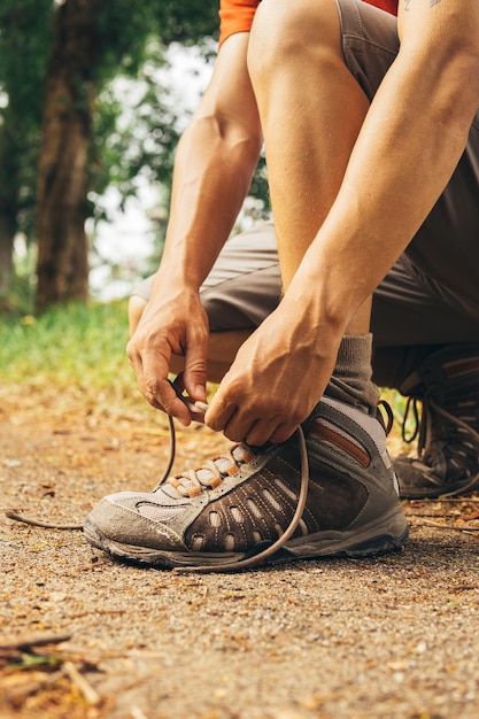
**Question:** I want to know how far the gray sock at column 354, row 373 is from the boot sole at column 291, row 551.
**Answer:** 18.3 centimeters

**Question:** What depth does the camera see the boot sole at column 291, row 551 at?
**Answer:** 118.2 centimeters

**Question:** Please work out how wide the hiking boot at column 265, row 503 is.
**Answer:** 11.0 centimeters

